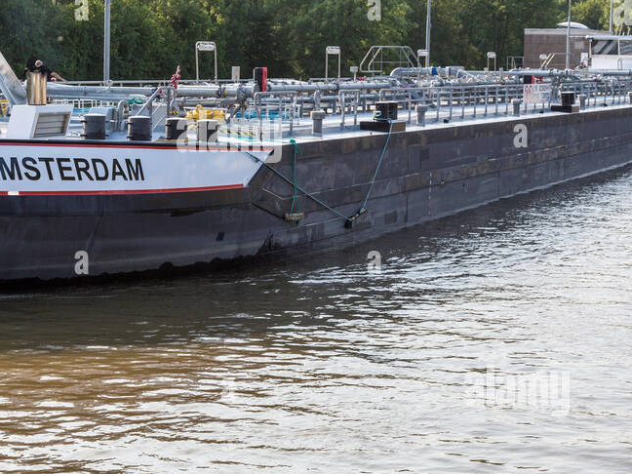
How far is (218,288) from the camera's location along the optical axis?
18.8m

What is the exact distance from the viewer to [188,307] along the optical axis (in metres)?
17.3

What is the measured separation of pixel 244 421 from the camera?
12117mm

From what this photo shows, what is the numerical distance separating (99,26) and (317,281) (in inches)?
1683

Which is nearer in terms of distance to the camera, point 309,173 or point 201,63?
point 309,173

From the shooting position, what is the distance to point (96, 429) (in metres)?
11.7

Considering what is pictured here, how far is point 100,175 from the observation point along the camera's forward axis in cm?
1757

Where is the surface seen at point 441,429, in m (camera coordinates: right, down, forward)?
(1.25, 1.93, 12.16)

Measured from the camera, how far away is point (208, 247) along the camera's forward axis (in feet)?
63.9

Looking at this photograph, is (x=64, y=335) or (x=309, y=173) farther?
(x=309, y=173)

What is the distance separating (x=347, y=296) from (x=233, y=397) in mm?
6114

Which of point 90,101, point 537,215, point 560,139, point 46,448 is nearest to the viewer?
point 46,448

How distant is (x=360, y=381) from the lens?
544 inches

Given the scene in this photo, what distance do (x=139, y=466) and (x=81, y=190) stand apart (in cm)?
741

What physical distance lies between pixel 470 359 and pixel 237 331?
315cm

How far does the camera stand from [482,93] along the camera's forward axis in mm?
43958

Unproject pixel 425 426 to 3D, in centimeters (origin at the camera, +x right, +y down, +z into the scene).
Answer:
(110, 192, 1226)

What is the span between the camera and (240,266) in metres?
20.3

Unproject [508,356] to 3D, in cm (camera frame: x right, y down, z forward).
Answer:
(241, 149, 1525)

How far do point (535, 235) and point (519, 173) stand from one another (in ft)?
29.4

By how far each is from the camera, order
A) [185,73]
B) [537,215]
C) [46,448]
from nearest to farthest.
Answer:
[46,448] < [537,215] < [185,73]

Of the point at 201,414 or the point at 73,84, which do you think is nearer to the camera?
the point at 201,414

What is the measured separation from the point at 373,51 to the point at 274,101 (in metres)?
53.8
